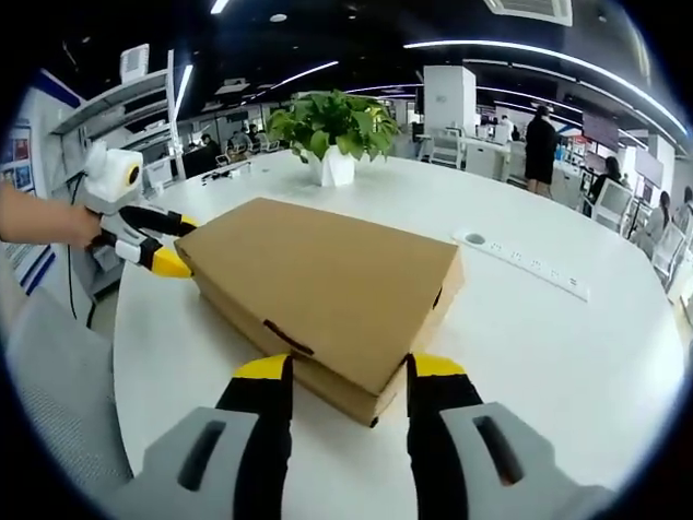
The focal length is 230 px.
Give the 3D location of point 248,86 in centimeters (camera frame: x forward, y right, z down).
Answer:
(444.0, -261.7, -460.6)

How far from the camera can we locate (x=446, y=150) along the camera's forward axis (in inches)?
104.80

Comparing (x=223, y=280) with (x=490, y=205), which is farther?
(x=490, y=205)

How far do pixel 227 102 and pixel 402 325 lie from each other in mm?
7256

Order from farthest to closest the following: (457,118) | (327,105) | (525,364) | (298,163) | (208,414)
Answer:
(457,118) → (298,163) → (327,105) → (525,364) → (208,414)

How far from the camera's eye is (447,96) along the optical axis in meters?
3.859

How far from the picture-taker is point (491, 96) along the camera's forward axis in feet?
13.507

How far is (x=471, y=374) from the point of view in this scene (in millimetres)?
176

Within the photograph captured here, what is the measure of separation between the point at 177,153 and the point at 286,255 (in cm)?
217.0

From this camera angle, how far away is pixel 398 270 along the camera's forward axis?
16.1 centimetres

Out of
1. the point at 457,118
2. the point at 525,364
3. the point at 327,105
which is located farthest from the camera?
the point at 457,118

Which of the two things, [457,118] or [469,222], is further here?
[457,118]

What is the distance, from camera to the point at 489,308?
0.790 ft

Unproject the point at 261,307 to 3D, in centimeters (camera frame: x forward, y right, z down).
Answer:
(14.5, -5.7, 3.2)

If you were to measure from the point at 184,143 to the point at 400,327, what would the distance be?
713.7 centimetres

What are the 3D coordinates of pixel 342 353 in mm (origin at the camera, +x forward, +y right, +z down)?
(110, -2, 47)

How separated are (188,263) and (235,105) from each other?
7.059 metres

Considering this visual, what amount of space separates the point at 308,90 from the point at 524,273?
7.036 meters

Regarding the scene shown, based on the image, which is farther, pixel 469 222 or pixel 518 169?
pixel 518 169

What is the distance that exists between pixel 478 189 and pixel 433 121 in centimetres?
504.6

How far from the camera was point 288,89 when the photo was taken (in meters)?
5.216

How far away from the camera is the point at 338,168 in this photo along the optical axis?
64.0cm

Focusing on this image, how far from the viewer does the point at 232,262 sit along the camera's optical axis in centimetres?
19.0
